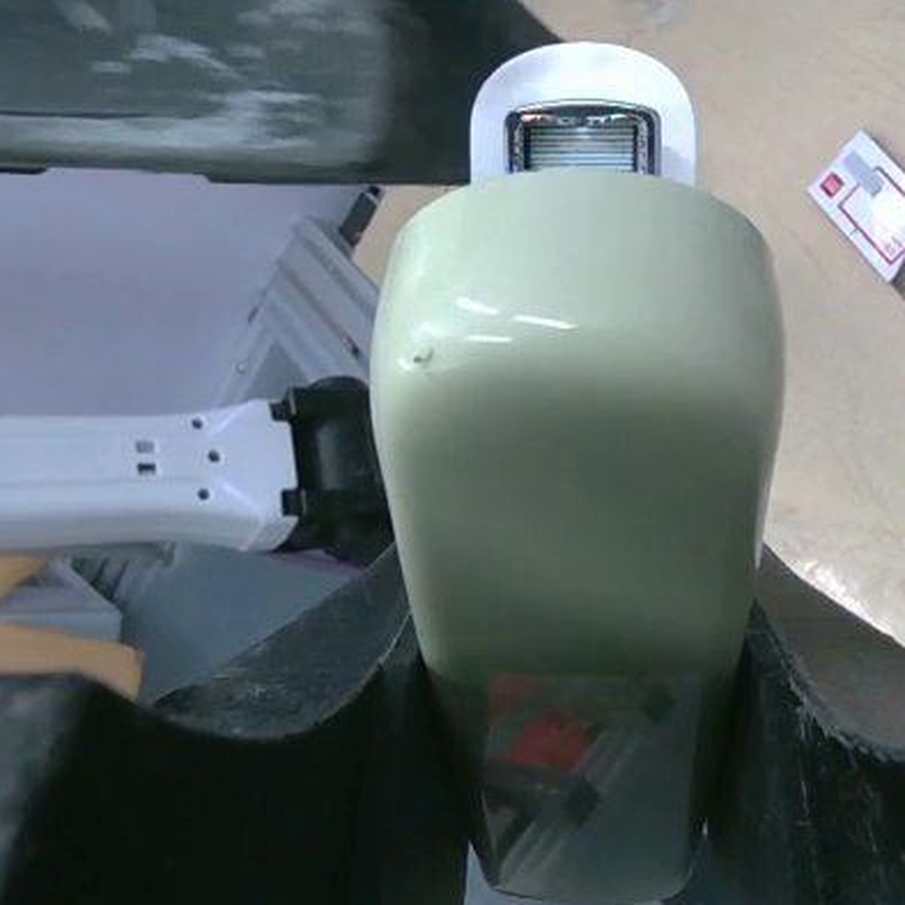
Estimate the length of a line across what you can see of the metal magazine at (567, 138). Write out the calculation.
True span: about 1.6 cm
Edge pixels: (508, 138), (655, 138)
Span in the image = 655 - 508 = 147 px
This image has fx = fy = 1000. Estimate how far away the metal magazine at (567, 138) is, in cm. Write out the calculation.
Distance = focal length * true span / span in the image = 1000 * 1.6 / 147 = 10.9 cm
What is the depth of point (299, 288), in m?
0.764
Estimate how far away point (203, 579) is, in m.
0.768
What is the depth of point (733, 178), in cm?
53.1
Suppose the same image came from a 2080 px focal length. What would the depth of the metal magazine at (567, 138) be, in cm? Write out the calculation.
Distance = focal length * true span / span in the image = 2080 * 1.6 / 147 = 22.6 cm
